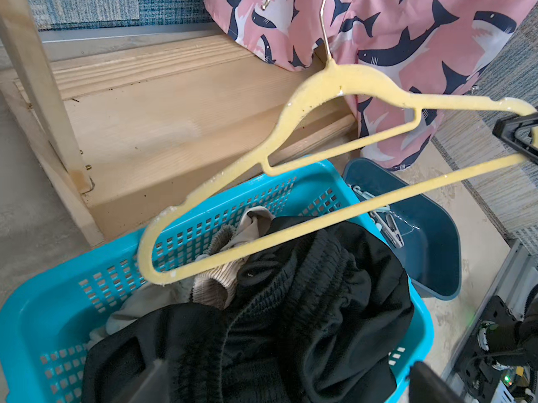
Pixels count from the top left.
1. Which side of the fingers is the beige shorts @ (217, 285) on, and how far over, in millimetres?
71 to the left
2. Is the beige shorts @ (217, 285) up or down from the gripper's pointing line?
down
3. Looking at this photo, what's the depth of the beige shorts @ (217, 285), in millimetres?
265
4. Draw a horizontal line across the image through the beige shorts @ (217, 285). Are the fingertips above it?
no
